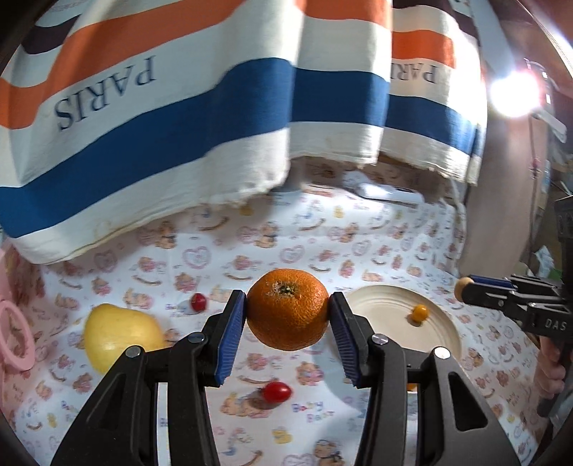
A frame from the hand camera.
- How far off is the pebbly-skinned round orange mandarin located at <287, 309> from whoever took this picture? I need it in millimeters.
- The camera is 105 mm from the pebbly-skinned round orange mandarin located at <287, 309>.
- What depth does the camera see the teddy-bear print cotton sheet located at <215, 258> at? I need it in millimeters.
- Depth: 278 mm.
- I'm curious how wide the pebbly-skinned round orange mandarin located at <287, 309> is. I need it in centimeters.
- Probably around 4.3 cm.
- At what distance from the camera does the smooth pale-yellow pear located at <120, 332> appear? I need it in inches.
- It's roughly 5.2 in from the lens.
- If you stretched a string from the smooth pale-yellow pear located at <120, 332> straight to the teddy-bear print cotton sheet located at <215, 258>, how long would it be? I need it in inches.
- 6.3 in or so.
